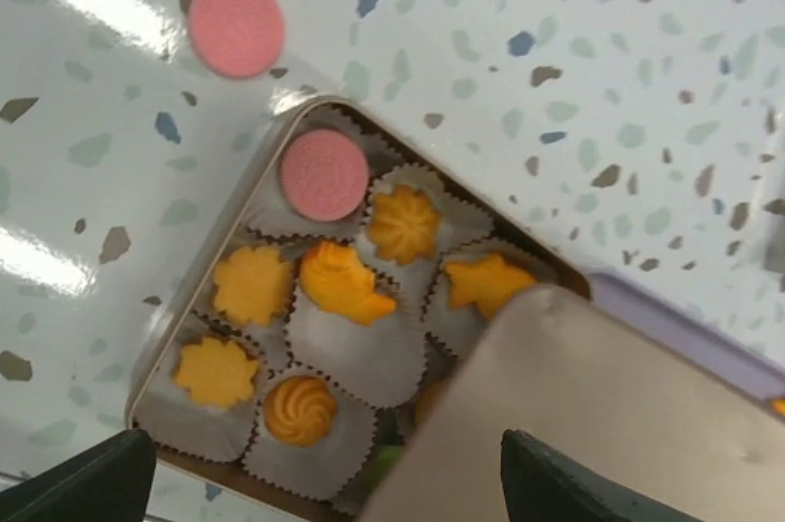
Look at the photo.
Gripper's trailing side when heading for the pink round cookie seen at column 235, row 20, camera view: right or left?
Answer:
Right
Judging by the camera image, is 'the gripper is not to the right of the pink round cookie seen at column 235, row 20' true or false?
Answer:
False
